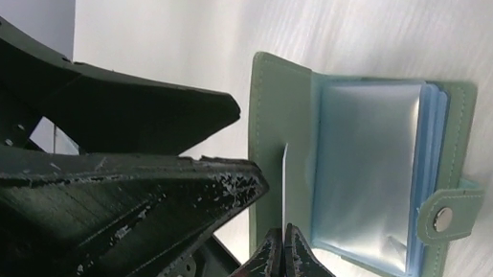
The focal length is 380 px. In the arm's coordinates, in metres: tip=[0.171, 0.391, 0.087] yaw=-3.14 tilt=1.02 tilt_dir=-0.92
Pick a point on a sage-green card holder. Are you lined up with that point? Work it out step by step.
Sage-green card holder: pixel (371, 189)
Going straight down, the gripper lands at: (353, 217)
Error right in the picture ≈ 0.009 m
Error up in the picture ≈ 0.015 m
Picture right, in the arm's axes = (cos(yaw), sin(yaw)) = (cos(-3.14), sin(-3.14)) = (-1.000, -0.002)
Picture up, in the arm's axes = (-sin(yaw), cos(yaw)) = (0.002, -1.000)
Move = error right × picture right + error up × picture up = 0.009 × (-1.000, -0.002) + 0.015 × (0.002, -1.000) = (-0.009, -0.015) m
Target = tip + move = (0.171, 0.391) + (-0.009, -0.015) = (0.162, 0.376) m
Length of the move = √((-0.009)² + (-0.015)²) = 0.017 m
Lined up (within 0.02 m)? 0.017 < 0.02, so yes
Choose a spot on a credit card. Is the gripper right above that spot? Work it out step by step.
Credit card: pixel (283, 199)
Going straight down, the gripper lands at: (353, 217)
Error right in the picture ≈ -0.014 m
Error up in the picture ≈ 0.011 m
Picture right, in the arm's axes = (cos(yaw), sin(yaw)) = (cos(-3.14), sin(-3.14)) = (-1.000, -0.002)
Picture up, in the arm's axes = (-sin(yaw), cos(yaw)) = (0.002, -1.000)
Move = error right × picture right + error up × picture up = -0.014 × (-1.000, -0.002) + 0.011 × (0.002, -1.000) = (0.014, -0.011) m
Target = tip + move = (0.171, 0.391) + (0.014, -0.011) = (0.185, 0.380) m
Length of the move = √(0.014² + (-0.011)²) = 0.018 m
Lined up (within 0.02 m)? 0.018 < 0.02, so yes
